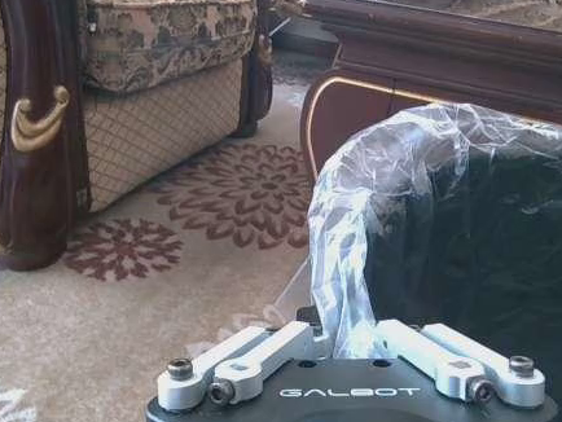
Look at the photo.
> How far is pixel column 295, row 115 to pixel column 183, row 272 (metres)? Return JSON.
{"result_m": 1.028}
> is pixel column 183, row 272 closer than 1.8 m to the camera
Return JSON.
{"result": true}
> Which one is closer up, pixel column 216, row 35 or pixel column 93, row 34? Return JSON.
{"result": "pixel column 93, row 34"}
